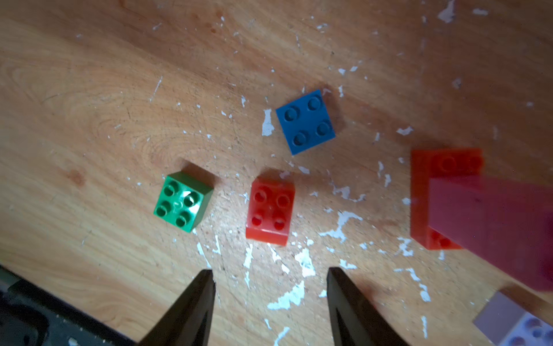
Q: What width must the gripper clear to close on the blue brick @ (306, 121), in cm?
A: Close to 3.2 centimetres.
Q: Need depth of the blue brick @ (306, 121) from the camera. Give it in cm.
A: 13.1 centimetres or so.
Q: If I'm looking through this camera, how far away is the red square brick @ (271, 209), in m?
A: Estimated at 0.140 metres.
